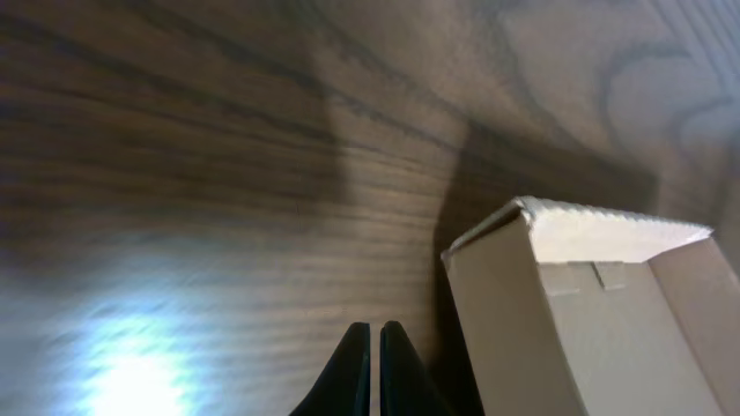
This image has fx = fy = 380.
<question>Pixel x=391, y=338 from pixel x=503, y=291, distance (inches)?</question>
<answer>around 2.2 in</answer>
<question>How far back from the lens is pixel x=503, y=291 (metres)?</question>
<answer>around 0.122 m</answer>
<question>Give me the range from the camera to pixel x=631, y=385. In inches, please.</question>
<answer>around 7.1 in</answer>
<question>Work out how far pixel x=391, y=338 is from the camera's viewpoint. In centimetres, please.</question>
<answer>around 8.1 cm</answer>
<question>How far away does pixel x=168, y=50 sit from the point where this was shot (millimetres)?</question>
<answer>around 88 mm</answer>
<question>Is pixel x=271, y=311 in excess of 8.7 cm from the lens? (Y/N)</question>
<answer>Y</answer>
